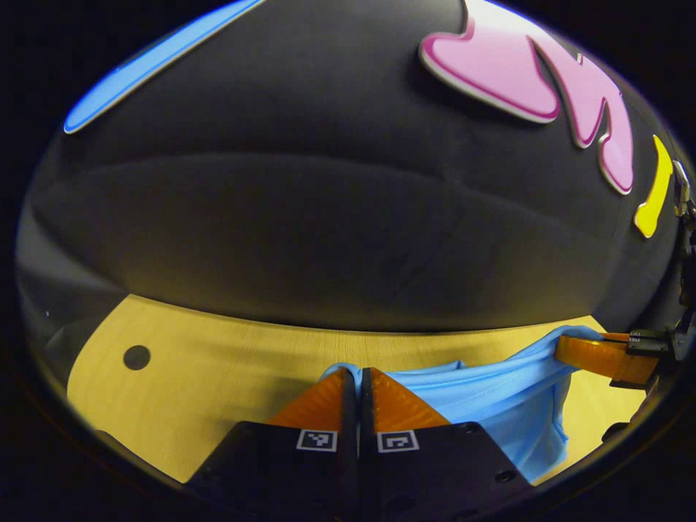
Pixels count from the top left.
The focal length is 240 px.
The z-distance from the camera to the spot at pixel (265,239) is 0.168 m.
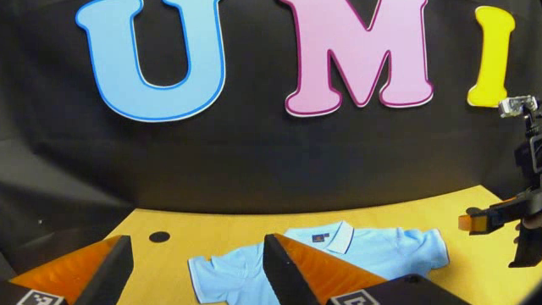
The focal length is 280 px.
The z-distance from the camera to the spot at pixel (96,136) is 0.537 m.
